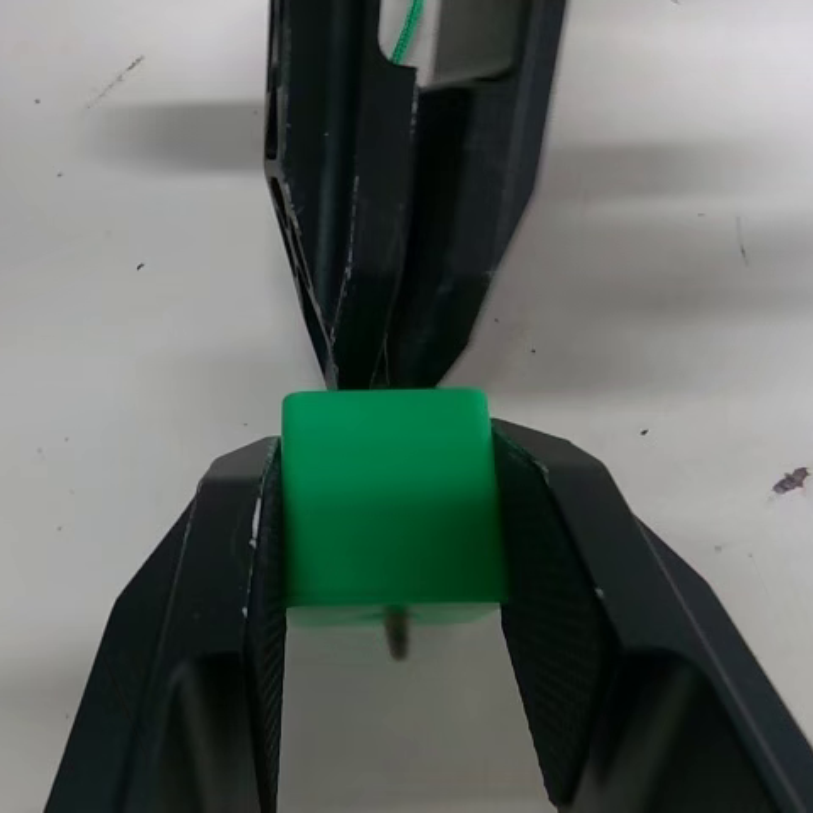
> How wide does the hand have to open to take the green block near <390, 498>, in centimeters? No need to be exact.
Edge to edge, the green block near <390, 498> spans 3 cm.
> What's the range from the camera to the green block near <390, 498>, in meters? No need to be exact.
Relative to the camera, the green block near <390, 498> sits at a depth of 0.08 m.
